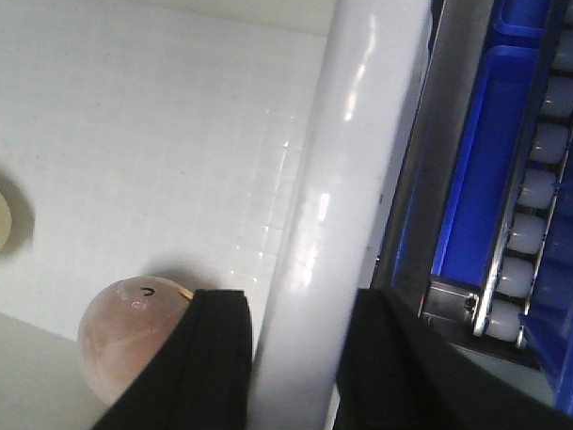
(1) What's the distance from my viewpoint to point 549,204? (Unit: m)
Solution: 0.373
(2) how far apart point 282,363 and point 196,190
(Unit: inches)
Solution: 10.1
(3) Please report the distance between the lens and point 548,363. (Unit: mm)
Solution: 289
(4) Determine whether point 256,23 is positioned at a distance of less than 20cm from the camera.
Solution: no
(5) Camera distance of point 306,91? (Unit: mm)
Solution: 306
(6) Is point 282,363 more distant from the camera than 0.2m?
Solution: no
